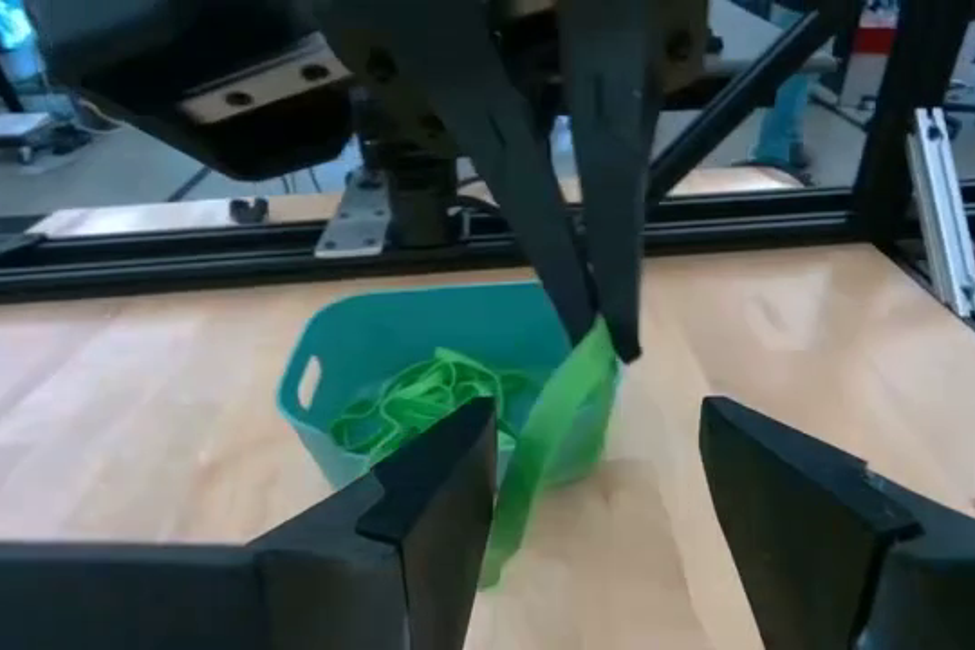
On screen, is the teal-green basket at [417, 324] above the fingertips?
yes

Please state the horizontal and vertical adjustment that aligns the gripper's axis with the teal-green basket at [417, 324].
left: 0.085 m; down: 0.054 m

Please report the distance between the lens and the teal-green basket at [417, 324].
approx. 0.331 m

